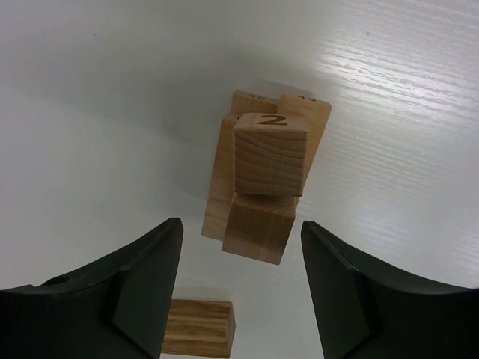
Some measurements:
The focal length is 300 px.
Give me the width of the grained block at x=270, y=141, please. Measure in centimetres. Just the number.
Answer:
2.9
